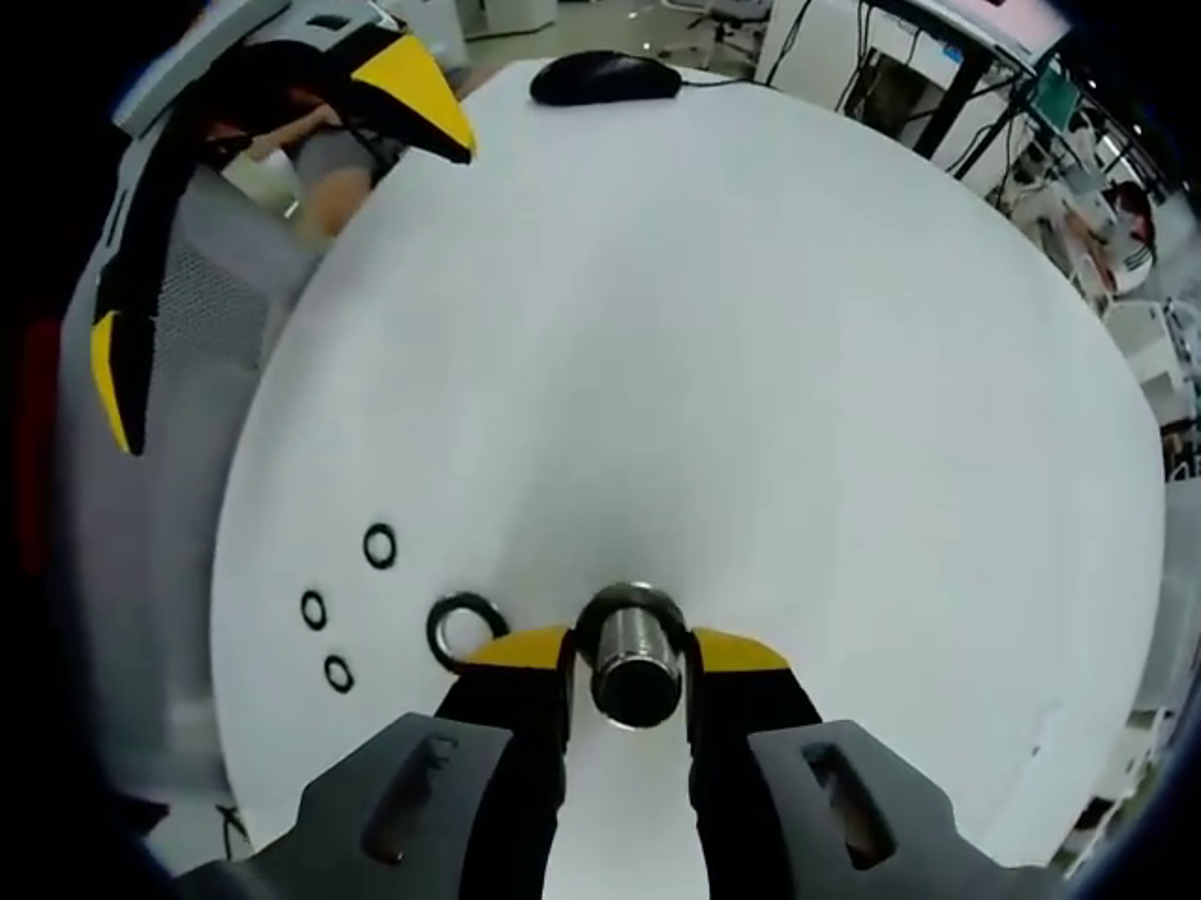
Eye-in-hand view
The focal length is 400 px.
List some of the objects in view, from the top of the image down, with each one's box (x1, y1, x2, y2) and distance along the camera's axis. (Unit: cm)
- black rubber ring: [574, 581, 691, 666], 12.5 cm
- black rubber ring: [300, 591, 328, 632], 13.7 cm
- black rubber ring: [426, 592, 510, 675], 13.7 cm

